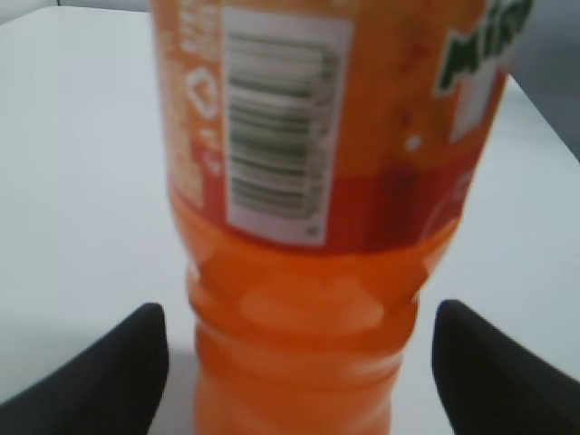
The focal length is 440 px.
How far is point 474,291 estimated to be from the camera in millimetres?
224

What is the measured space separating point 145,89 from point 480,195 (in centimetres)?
28.6

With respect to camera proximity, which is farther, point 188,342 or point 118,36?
point 118,36

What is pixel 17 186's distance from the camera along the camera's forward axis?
0.903 ft

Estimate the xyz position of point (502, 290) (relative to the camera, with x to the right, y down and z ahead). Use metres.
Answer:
(0.106, 0.043, 0.228)

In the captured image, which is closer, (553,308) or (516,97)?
(553,308)

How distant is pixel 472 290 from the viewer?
0.224 m

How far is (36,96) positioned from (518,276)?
367 mm

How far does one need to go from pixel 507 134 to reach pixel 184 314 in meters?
0.287

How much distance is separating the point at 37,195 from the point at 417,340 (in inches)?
9.11

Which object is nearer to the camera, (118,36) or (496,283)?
(496,283)

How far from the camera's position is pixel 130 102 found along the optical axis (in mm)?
369

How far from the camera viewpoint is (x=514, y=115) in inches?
15.19

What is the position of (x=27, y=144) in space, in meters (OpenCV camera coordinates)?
(-0.182, -0.042, 0.308)

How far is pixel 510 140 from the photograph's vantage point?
13.80 inches

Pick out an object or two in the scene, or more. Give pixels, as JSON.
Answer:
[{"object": "bottle", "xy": [309, 164]}]

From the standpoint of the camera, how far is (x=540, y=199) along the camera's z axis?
294 mm

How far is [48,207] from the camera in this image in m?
0.265
